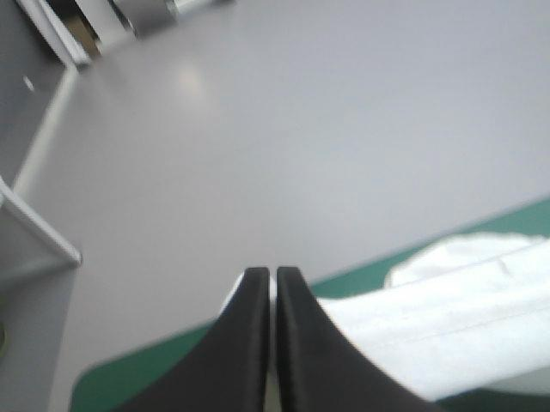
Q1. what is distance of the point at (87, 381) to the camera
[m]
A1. Maybe 0.576 m.

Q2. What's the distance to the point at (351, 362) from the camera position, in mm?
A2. Depth: 73 mm.

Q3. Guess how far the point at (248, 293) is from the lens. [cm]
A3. Approximately 9.8 cm.

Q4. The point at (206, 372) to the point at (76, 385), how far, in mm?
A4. Somewhere around 611 mm.

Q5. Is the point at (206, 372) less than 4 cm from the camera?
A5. no

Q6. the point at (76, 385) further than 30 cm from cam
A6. yes

